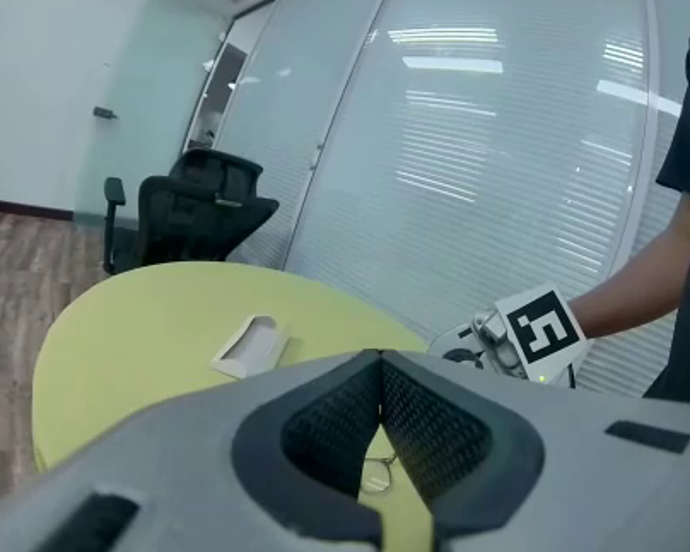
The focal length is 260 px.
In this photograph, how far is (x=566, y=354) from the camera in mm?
180

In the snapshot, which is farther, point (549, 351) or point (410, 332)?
point (410, 332)

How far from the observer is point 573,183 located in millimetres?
503

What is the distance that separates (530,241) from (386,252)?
1.471ft

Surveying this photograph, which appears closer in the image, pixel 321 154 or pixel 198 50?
pixel 321 154

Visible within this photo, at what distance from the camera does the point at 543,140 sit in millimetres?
530

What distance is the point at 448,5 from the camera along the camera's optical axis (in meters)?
0.609

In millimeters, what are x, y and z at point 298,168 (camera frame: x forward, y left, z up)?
(1087, 219, 476)

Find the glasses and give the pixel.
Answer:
(376,470)

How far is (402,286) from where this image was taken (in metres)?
0.837

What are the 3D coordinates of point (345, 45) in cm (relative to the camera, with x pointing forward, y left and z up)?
(90.1, 2.2, 105.3)

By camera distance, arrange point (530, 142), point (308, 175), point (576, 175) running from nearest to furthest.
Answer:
point (576, 175), point (530, 142), point (308, 175)

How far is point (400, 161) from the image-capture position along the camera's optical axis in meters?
0.803

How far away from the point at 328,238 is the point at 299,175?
0.335m

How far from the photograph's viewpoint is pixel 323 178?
1.009m

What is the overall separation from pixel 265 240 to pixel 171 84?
199.3cm

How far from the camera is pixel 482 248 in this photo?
0.674m

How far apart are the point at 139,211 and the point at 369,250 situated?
0.785 m
